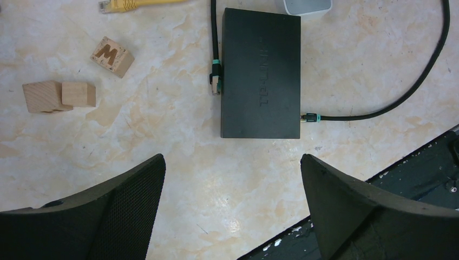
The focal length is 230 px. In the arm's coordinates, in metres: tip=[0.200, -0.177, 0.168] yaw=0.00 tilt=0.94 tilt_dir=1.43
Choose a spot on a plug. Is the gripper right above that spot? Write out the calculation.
Plug: at (215, 81)
Spot straight below the gripper: (211, 151)
Error right in the picture ≈ 0.003 m
Error up in the picture ≈ 0.087 m
Picture right, in the arm's axes = (cos(yaw), sin(yaw)) = (cos(0.00), sin(0.00)) = (1.000, 0.000)
Picture up, in the arm's axes = (-sin(yaw), cos(yaw)) = (0.000, 1.000)
Move = error right × picture right + error up × picture up = 0.003 × (1.000, 0.000) + 0.087 × (0.000, 1.000) = (0.003, 0.087) m
Goal = tip + move = (0.200, -0.177) + (0.003, 0.087) = (0.203, -0.090) m
Distance to move = √(0.003² + 0.087²) = 0.087 m
Lined up (within 0.02 m)? 0.087 ≥ 0.02, so no
